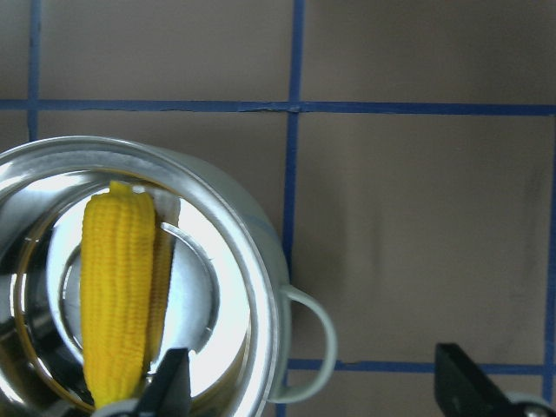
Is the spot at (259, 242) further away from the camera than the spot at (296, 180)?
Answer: no
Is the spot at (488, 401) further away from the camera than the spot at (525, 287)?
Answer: no
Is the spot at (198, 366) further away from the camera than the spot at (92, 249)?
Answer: yes
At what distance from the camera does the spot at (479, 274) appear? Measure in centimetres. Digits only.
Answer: 36.6
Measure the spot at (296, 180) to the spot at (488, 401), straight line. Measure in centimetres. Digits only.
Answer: 27.3
